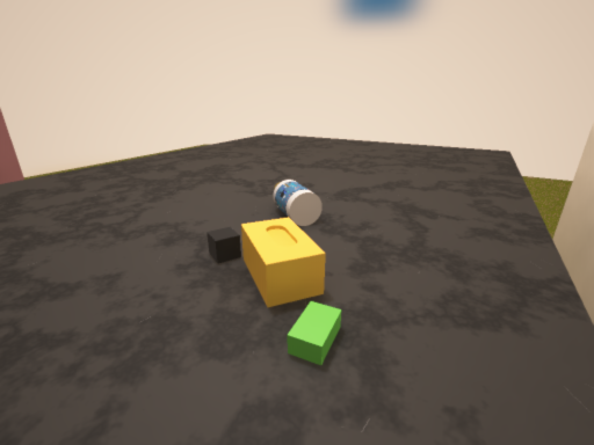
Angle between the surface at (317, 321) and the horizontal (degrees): 0
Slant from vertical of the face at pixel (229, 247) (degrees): 0
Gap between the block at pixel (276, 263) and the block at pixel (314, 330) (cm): 3
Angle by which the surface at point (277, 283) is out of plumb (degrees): 0
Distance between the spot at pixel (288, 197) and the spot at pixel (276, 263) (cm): 21
